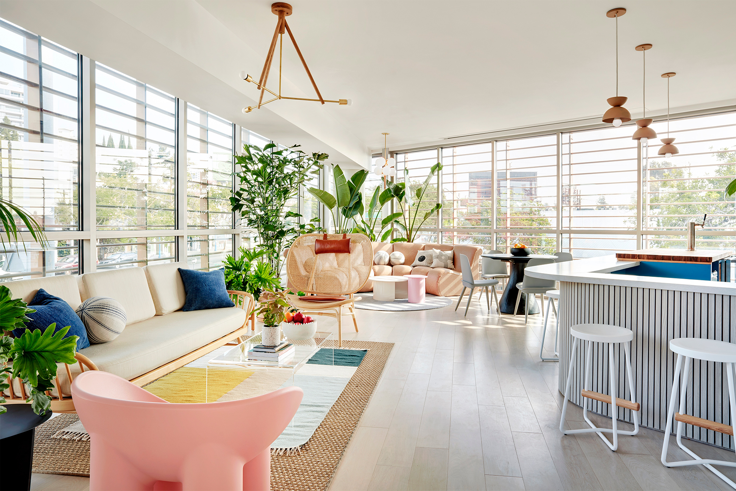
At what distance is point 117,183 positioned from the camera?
150 inches

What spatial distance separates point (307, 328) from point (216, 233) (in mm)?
2597

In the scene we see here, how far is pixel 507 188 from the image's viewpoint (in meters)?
7.83

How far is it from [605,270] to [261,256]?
161 inches

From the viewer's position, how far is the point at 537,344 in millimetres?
4203

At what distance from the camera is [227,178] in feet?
18.2

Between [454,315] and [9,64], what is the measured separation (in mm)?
4990

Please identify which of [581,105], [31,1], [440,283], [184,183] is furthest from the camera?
[440,283]

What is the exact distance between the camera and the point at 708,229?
6074 mm

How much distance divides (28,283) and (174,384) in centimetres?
118

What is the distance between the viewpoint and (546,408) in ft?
8.87

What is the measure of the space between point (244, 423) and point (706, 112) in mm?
7464

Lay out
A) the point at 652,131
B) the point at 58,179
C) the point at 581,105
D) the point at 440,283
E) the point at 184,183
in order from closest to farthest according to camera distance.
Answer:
1. the point at 58,179
2. the point at 652,131
3. the point at 184,183
4. the point at 581,105
5. the point at 440,283

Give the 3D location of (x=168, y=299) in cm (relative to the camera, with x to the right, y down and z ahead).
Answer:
(-167, 45, 357)

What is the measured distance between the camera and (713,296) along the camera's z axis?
7.48ft

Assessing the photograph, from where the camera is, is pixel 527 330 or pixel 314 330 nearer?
pixel 314 330

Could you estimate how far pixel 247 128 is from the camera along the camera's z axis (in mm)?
5305

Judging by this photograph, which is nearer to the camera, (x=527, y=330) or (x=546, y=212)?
(x=527, y=330)

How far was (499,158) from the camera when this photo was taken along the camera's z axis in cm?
793

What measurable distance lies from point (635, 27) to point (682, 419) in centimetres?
324

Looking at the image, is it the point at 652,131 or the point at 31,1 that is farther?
the point at 652,131

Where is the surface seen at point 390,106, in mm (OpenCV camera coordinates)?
(326, -1974, 6074)

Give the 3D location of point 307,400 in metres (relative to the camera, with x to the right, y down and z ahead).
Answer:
(-0.41, 1.04, 2.88)
